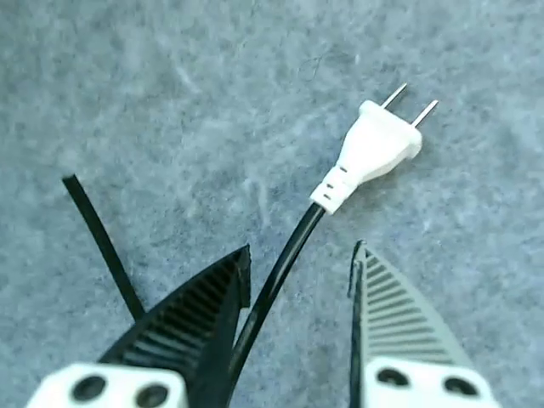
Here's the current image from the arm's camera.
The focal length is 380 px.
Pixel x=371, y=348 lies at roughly 0.08 m from the camera.
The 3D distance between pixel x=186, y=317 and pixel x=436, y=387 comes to 0.06 m.
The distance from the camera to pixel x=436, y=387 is 0.07 m.
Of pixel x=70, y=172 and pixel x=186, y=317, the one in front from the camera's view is pixel x=186, y=317.
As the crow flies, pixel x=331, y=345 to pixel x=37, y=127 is 0.15 m.
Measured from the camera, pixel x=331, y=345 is 0.16 m away.
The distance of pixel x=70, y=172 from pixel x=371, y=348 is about 0.13 m.
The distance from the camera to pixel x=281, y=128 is 0.15 m.
